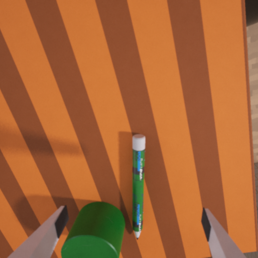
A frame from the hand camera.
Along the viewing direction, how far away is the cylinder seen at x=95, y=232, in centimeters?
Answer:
Roughly 18.1 centimeters from the viewpoint.
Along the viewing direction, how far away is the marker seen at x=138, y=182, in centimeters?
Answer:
Roughly 19.2 centimeters from the viewpoint.
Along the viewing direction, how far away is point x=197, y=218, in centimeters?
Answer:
Roughly 21.3 centimeters from the viewpoint.
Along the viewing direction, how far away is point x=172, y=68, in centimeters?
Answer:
Roughly 16.2 centimeters from the viewpoint.
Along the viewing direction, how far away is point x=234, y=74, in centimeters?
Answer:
Roughly 15.7 centimeters from the viewpoint.
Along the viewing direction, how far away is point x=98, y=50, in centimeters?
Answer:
Roughly 16.6 centimeters from the viewpoint.
